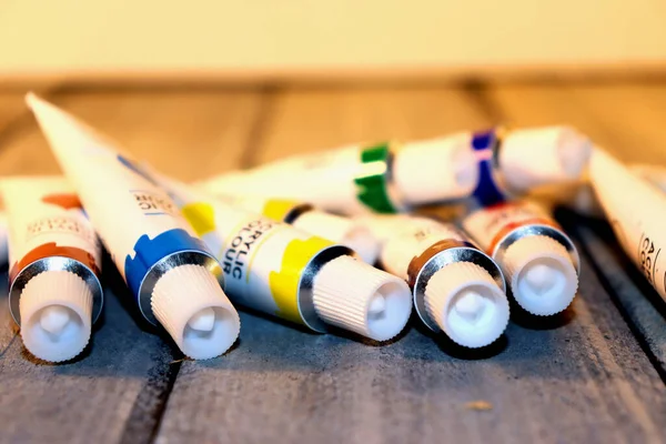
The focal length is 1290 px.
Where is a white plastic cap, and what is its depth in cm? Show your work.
Position in the image: (361, 299)
Opposite edges: (314, 279), (409, 318)
Apparent size = sqrt((409 - 314)^2 + (318 - 279)^2) = 103 px
Physical size: about 1.8 cm
Distance from the camera = focal length * physical size / apparent size = 1290 * 1.8 / 103 = 22.5 cm
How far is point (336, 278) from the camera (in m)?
0.23
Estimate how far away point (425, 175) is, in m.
0.27
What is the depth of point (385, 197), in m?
0.27
